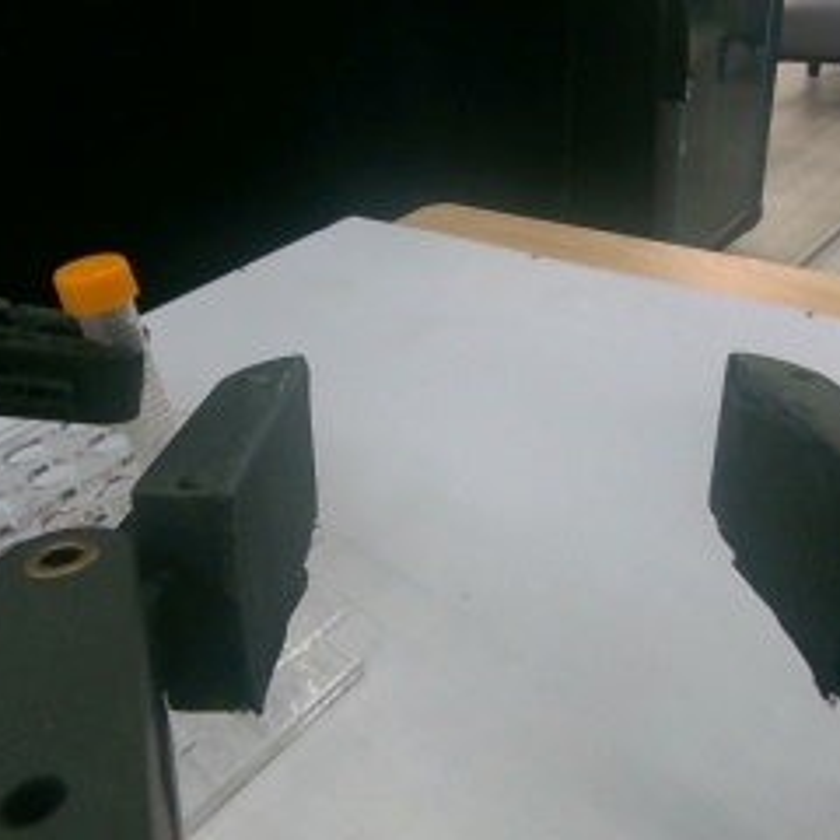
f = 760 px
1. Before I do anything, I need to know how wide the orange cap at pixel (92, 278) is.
2.0 centimeters
